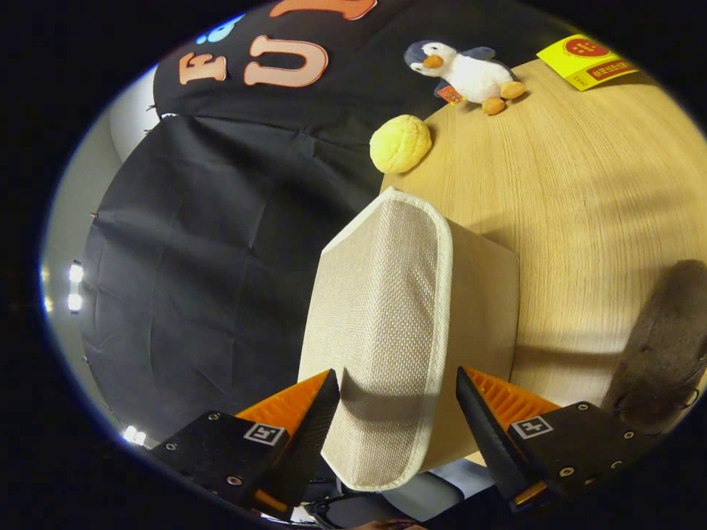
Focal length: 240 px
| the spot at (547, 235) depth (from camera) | 0.193 meters. |
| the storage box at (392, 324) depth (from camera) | 0.125 meters. |
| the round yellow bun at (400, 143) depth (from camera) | 0.447 meters. |
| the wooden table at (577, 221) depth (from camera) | 0.159 meters. |
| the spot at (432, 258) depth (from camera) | 0.141 meters. |
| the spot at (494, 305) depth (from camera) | 0.178 meters. |
